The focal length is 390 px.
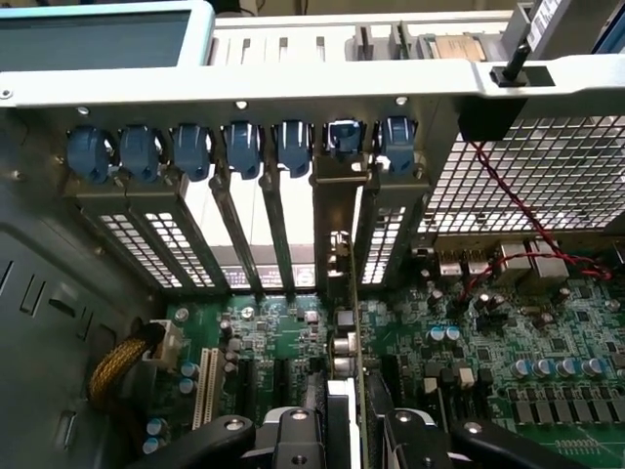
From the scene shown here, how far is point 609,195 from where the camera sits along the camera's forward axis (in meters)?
0.20

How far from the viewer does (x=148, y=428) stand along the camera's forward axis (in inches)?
8.00

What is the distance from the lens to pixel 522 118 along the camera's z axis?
14.2 centimetres

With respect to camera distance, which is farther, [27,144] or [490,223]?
[490,223]

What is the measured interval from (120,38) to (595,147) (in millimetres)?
401

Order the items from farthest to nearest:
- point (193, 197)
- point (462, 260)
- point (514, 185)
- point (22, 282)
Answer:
point (193, 197), point (462, 260), point (514, 185), point (22, 282)

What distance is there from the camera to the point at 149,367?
0.721 feet

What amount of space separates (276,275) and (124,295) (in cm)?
8.8

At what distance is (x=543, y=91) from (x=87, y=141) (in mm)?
161

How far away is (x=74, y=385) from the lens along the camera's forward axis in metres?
0.16

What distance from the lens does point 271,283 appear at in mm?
242

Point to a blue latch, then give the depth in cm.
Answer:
(346, 137), 15.2 cm

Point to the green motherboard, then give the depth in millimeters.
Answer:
(528, 331), 232 millimeters

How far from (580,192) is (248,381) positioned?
0.20m

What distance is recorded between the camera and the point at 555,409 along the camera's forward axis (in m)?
0.21

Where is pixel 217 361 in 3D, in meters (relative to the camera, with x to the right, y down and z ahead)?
(-0.053, 0.068, 0.215)

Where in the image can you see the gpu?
[344, 323]

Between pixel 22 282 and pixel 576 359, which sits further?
pixel 576 359

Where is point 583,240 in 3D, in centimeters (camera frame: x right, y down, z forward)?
(16.8, 0.1, 23.5)

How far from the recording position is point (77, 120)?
0.14 metres
